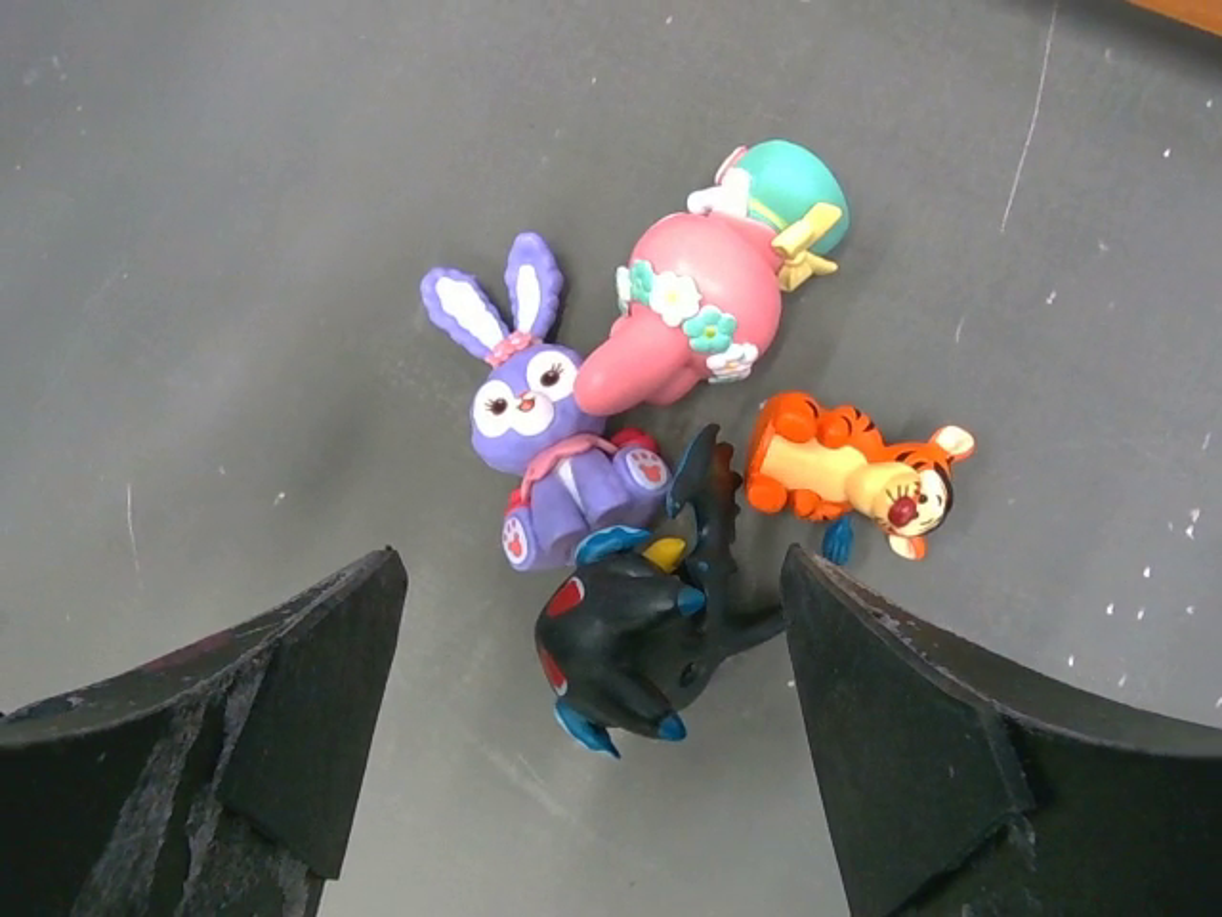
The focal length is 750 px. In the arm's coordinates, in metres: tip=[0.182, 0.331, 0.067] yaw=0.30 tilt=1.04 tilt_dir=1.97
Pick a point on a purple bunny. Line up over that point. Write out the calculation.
Purple bunny: at (587, 486)
Where the gripper would land: (603, 567)
Offset right in the picture ≈ -0.006 m
Offset up in the picture ≈ 0.019 m
Picture right, in the arm's axes = (cos(yaw), sin(yaw)) = (cos(0.30), sin(0.30)) = (0.955, 0.296)
Picture up, in the arm's axes = (-sin(yaw), cos(yaw)) = (-0.296, 0.955)
Move = offset right × picture right + offset up × picture up = -0.006 × (0.955, 0.296) + 0.019 × (-0.296, 0.955) = (-0.011, 0.016) m
Target = tip + move = (0.182, 0.331) + (-0.011, 0.016) = (0.171, 0.347) m
Length of the move = √((-0.011)² + 0.016²) = 0.019 m
Lined up before the move (within 0.02 m)? 0.019 < 0.02, so yes
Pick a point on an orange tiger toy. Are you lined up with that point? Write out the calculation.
Orange tiger toy: at (821, 463)
Where the gripper would land: (603, 567)
Offset right in the picture ≈ 0.048 m
Offset up in the picture ≈ 0.024 m
Picture right, in the arm's axes = (cos(yaw), sin(yaw)) = (cos(0.30), sin(0.30)) = (0.955, 0.296)
Picture up, in the arm's axes = (-sin(yaw), cos(yaw)) = (-0.296, 0.955)
Move = offset right × picture right + offset up × picture up = 0.048 × (0.955, 0.296) + 0.024 × (-0.296, 0.955) = (0.039, 0.037) m
Target = tip + move = (0.182, 0.331) + (0.039, 0.037) = (0.221, 0.368) m
Length of the move = √(0.039² + 0.037²) = 0.054 m
Lined up (within 0.02 m)? 0.054 ≥ 0.02, so no
